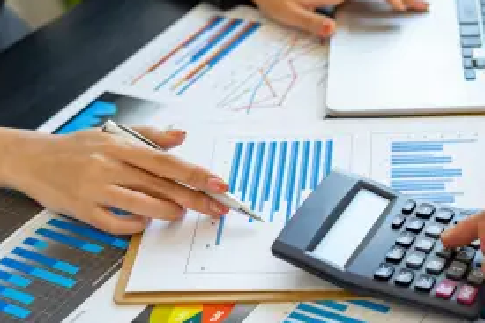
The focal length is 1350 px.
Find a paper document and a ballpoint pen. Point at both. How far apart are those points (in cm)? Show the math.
Paper document: pixel (300, 170), depth ≈ 94.7 cm
Ballpoint pen: pixel (156, 147), depth ≈ 94.3 cm
Gap across the image ≈ 10.2 cm
Depth gap = 94.7 - 94.3 = 0.4 cm
Straight-line distance = √(gap across the image² + depth gap²) = √(10.2² + 0.4²) = 10.2 cm
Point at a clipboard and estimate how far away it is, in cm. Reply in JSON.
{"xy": [260, 295], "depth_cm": 84.9}
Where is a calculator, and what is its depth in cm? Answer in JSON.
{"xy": [387, 246], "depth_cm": 85.2}
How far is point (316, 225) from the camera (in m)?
0.867
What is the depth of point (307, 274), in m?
0.860
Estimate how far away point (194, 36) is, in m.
1.115
